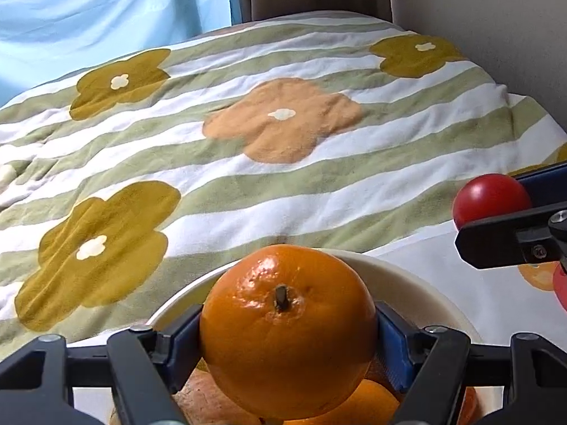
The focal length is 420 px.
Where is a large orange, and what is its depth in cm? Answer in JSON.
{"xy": [288, 322], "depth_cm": 11.4}
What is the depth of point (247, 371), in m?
0.11
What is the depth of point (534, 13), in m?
0.78
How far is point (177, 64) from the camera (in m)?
0.95
